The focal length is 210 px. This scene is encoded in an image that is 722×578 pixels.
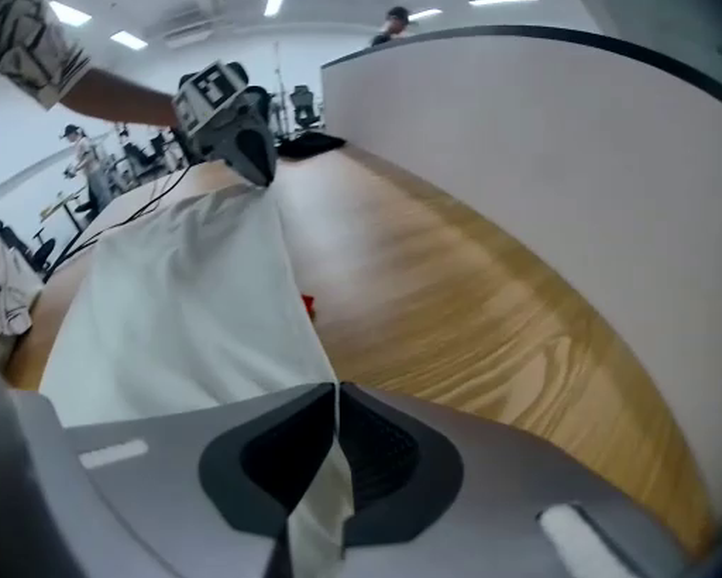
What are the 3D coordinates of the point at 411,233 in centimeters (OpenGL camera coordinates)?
(5.9, 6.5, -24.3)

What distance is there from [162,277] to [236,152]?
205 millimetres

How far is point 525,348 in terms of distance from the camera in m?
0.15

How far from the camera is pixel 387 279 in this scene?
7.54 inches

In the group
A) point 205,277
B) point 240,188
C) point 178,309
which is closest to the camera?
point 178,309

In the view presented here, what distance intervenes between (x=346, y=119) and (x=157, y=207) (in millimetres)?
542

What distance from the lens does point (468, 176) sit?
0.28m

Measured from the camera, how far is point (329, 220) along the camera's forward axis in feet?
0.84

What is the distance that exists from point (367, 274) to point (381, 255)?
31 millimetres

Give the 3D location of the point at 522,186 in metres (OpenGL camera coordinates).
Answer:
(0.198, 0.120, -0.213)

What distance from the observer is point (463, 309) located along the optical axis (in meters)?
0.17

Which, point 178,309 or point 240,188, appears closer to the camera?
point 178,309

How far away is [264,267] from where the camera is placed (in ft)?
0.62

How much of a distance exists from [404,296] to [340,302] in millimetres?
53

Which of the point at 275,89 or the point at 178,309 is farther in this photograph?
the point at 275,89

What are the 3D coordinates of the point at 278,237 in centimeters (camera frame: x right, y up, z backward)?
(-9.2, 5.8, -22.4)

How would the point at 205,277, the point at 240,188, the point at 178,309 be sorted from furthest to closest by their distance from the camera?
the point at 240,188 > the point at 205,277 > the point at 178,309

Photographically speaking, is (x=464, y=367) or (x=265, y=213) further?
(x=265, y=213)

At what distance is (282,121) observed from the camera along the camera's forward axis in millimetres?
3363

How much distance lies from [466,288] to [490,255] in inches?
2.64

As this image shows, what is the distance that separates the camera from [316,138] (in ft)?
1.68

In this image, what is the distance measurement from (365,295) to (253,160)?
27.8 cm

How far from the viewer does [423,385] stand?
0.13 meters
